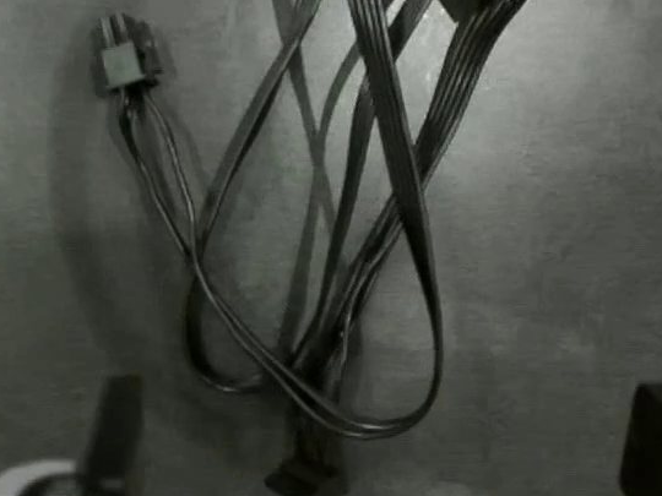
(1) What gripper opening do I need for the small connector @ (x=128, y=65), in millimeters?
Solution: The span of the small connector @ (x=128, y=65) from edge to edge is 19 millimeters.
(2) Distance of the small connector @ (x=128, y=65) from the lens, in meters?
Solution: From the lens, the small connector @ (x=128, y=65) is about 0.261 meters away.
